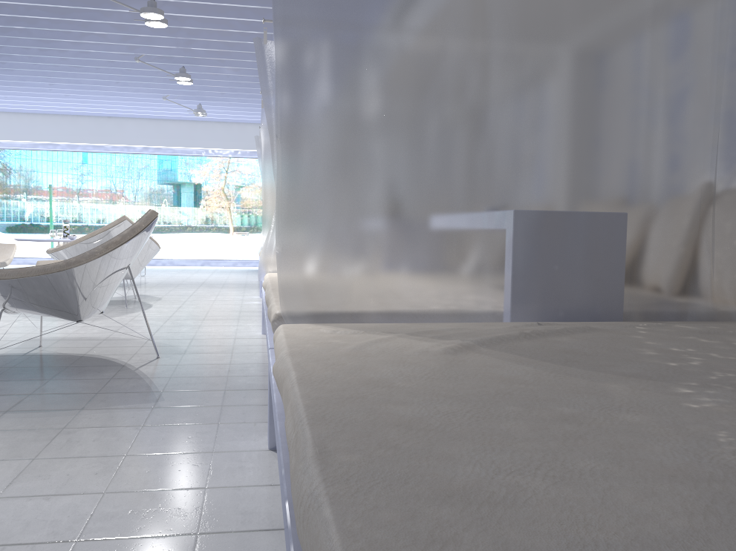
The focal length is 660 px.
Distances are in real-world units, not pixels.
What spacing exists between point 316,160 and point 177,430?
995mm

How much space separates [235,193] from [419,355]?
39.3 ft

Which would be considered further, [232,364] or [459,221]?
[232,364]

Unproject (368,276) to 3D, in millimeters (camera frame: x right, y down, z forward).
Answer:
(2, 2, 2076)

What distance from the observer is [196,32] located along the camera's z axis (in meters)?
6.22

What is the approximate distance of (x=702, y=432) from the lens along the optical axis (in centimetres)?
89

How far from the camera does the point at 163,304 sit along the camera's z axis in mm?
5696

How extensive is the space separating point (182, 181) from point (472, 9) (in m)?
11.4

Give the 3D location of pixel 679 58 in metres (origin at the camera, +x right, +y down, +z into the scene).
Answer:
(1.05, -0.73, 2.21)

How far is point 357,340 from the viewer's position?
62.6 inches

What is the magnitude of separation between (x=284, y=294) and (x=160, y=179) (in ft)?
37.6

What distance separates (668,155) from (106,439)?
2.05m

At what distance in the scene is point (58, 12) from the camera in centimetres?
568

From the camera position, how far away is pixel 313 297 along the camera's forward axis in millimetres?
2002

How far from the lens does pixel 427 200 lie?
207 cm

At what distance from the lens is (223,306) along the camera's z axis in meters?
5.61

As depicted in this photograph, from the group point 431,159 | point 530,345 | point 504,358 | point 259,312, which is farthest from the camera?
point 259,312

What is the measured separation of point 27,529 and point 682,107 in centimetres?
226

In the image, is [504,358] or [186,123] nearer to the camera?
[504,358]

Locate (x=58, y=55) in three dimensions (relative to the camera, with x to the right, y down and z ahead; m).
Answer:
(-3.29, -2.34, 6.99)

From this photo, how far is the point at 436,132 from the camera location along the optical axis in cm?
209

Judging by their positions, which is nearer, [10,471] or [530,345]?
[530,345]

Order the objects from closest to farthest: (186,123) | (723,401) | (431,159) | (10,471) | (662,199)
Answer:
(723,401)
(10,471)
(431,159)
(662,199)
(186,123)
